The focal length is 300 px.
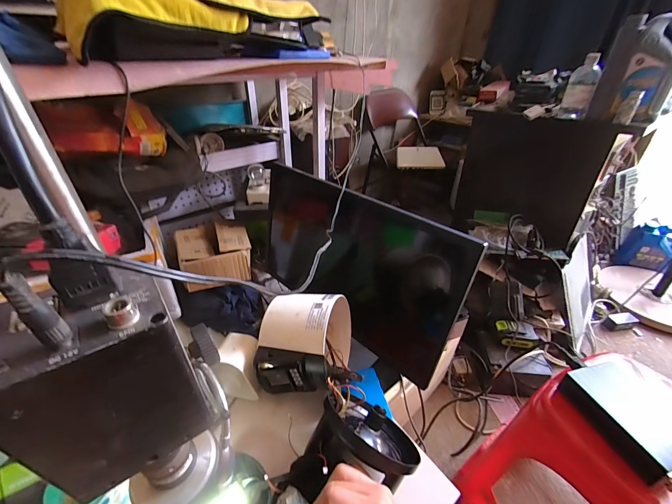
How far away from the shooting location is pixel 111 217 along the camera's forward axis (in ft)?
2.769

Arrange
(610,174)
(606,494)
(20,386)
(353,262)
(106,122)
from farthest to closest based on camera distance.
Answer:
(610,174) → (353,262) → (106,122) → (606,494) → (20,386)

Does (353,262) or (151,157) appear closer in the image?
(151,157)

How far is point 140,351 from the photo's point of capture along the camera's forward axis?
12.1 centimetres

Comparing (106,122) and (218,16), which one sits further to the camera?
(106,122)

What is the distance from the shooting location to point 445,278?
687 mm

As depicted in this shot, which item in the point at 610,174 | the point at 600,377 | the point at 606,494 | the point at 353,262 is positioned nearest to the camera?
the point at 606,494

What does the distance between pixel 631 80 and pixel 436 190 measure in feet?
3.883

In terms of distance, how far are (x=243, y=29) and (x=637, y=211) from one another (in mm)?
2008

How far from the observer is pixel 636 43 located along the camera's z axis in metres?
0.795

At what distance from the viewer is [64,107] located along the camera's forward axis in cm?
71.8

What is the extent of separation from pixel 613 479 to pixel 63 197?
0.713m

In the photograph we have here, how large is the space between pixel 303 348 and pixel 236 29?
50.3 centimetres

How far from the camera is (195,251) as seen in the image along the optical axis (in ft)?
2.974

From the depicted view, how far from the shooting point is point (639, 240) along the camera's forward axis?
1413mm

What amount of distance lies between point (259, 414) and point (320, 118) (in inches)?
33.09

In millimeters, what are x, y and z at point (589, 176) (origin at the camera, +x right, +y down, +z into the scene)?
(831, -248, 976)

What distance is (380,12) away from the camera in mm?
1595

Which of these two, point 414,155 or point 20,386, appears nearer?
point 20,386

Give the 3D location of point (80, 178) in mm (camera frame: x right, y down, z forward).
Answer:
(-654, -189, 763)

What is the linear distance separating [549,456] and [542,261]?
672mm

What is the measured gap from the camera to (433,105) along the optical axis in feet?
6.588

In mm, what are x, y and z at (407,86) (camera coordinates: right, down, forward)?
(480, -1102, 1985)
